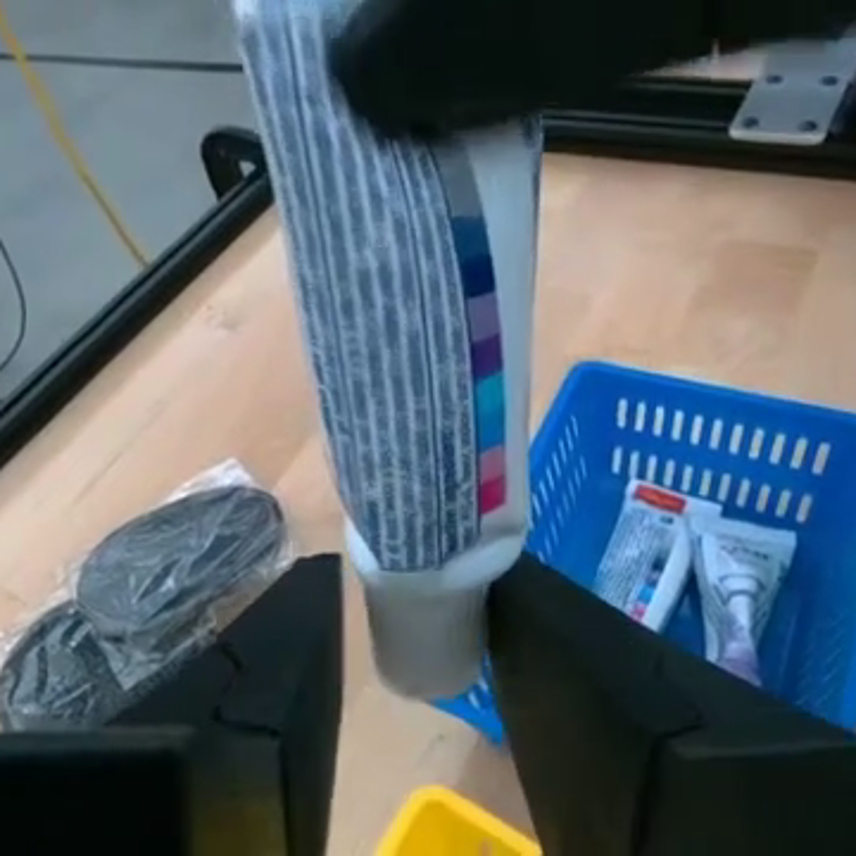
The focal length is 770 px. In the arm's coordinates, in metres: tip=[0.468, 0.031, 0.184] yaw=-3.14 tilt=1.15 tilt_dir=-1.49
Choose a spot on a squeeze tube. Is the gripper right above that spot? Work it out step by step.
Squeeze tube: at (388, 357)
Where the gripper would land: (407, 570)
Gap right in the image ≈ 0.003 m
Gap up in the image ≈ -0.005 m (measured parallel to the ground, though from here the point appears above the landing spot)
Image right, in the arm's axes = (cos(yaw), sin(yaw)) = (cos(-3.14), sin(-3.14)) = (-1.000, -0.002)
Image up, in the arm's axes = (-sin(yaw), cos(yaw)) = (0.002, -1.000)
Move = gap right * image right + gap up * image up = 0.003 * (-1.000, -0.002) + (-0.005) * (0.002, -1.000) = (-0.003, 0.005) m
Target = tip + move = (0.468, 0.031) + (-0.003, 0.005) = (0.465, 0.036) m
Distance to move = sqrt((-0.003)^2 + 0.005^2) = 0.006 m
Lined up (within 0.02 m)? 0.006 < 0.02, so yes
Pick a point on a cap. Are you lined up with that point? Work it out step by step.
Cap: at (419, 624)
Where the gripper would land: (407, 570)
Gap right in the image ≈ 0.002 m
Gap up in the image ≈ -0.013 m
Image right, in the arm's axes = (cos(yaw), sin(yaw)) = (cos(-3.14), sin(-3.14)) = (-1.000, -0.002)
Image up, in the arm's axes = (-sin(yaw), cos(yaw)) = (0.002, -1.000)
Move = gap right * image right + gap up * image up = 0.002 * (-1.000, -0.002) + (-0.013) * (0.002, -1.000) = (-0.002, 0.013) m
Target = tip + move = (0.468, 0.031) + (-0.002, 0.013) = (0.466, 0.044) m
Distance to move = sqrt((-0.002)^2 + 0.013^2) = 0.013 m
Lined up (within 0.02 m)? 0.013 < 0.02, so yes
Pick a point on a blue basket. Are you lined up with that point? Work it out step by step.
Blue basket: at (807, 464)
Where the gripper would land: (407, 570)
Gap right in the image ≈ 0.140 m
Gap up in the image ≈ 0.130 m
Image right, in the arm's axes = (cos(yaw), sin(yaw)) = (cos(-3.14), sin(-3.14)) = (-1.000, -0.002)
Image up, in the arm's axes = (-sin(yaw), cos(yaw)) = (0.002, -1.000)
Move = gap right * image right + gap up * image up = 0.140 * (-1.000, -0.002) + 0.130 * (0.002, -1.000) = (-0.140, -0.130) m
Target = tip + move = (0.468, 0.031) + (-0.140, -0.130) = (0.328, -0.099) m
Distance to move = sqrt((-0.140)^2 + (-0.130)^2) = 0.191 m
Lined up (within 0.02 m)? 0.191 >= 0.02, so no
